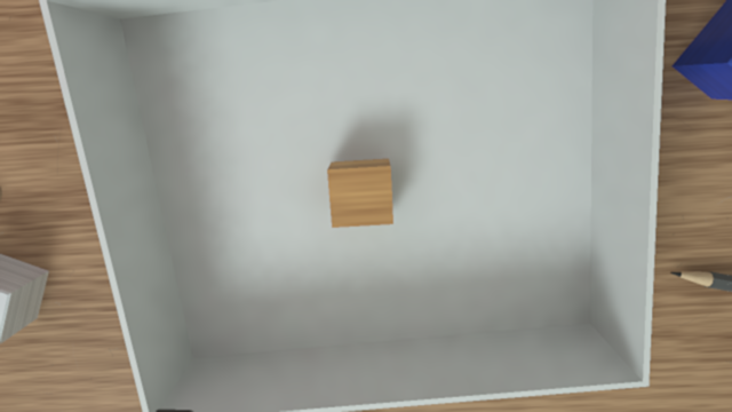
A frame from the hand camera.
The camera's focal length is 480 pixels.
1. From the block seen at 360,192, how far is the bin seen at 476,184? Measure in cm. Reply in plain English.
Taking depth into account, the block seen at 360,192 and the bin seen at 476,184 are 6.3cm apart.
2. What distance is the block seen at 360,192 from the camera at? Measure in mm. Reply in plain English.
The block seen at 360,192 lies at roughly 224mm from the camera.
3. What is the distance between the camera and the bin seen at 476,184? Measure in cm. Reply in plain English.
The distance between the lens and the bin seen at 476,184 is 24.6cm.
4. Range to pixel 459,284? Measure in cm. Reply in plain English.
The distance from the camera to pixel 459,284 is 26.0cm.
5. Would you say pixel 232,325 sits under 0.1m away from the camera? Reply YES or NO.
NO
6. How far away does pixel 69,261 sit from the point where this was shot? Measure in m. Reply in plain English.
From the viewpoint of this photo, pixel 69,261 is 0.263m away.
